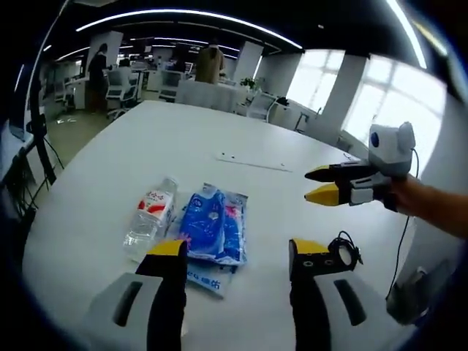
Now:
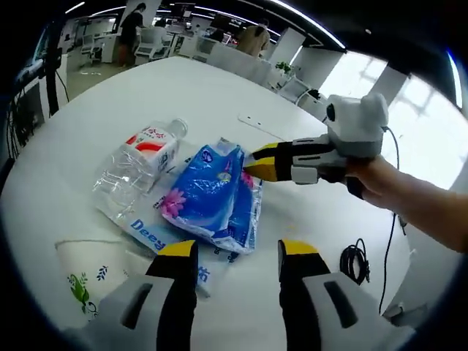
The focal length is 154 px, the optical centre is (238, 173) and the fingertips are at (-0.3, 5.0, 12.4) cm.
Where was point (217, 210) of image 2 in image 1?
[215, 240]
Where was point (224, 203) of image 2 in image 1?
[218, 234]
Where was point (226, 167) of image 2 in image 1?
[213, 208]
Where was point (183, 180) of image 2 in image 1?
[186, 225]
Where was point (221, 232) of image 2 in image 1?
[220, 254]
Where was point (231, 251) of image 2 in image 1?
[230, 265]
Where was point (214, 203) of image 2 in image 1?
[211, 236]
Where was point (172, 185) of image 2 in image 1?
[178, 230]
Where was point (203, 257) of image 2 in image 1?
[212, 273]
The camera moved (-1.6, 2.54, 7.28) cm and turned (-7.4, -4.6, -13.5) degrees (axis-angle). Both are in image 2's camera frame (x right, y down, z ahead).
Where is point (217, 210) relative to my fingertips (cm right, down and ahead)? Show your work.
Same point in image 1: (215, 240)
Lens distortion: small
Without the rotation = (215, 240) rotated by (7.4, 4.6, 13.5) degrees = (216, 212)
Parallax in y = 212 - 210 = 2 px, too small to triangulate
Depth ≈ 14.8 cm
Right of the camera = (x - centre x) * depth / focal length = (217 - 238) * 14.8 / 154 = -2.0 cm
Down from the camera = (y - centre y) * depth / focal length = (210 - 173) * 14.8 / 154 = 3.6 cm
From the fingertips = (right, down, depth) - fingertips = (-2.0, 3.6, 14.8) - (-0.3, 5.0, 12.4) = (-1.7, -1.4, 2.4) cm
If I closed now, would that point be between the fingertips? no
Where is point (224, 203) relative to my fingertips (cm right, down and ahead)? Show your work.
Same point in image 1: (218, 234)
Lens distortion: small
Without the rotation = (218, 234) rotated by (7.4, 4.6, 13.5) degrees = (220, 207)
Parallax in x = 220 - 224 = -4 px, too small to triangulate
Depth ≈ 15.8 cm
Right of the camera = (x - centre x) * depth / focal length = (224 - 238) * 15.8 / 154 = -1.4 cm
Down from the camera = (y - centre y) * depth / focal length = (203 - 173) * 15.8 / 154 = 3.1 cm
From the fingertips = (right, down, depth) - fingertips = (-1.4, 3.1, 15.8) - (-0.3, 5.0, 12.4) = (-1.1, -1.9, 3.4) cm
If I closed now, would that point be between the fingertips? no
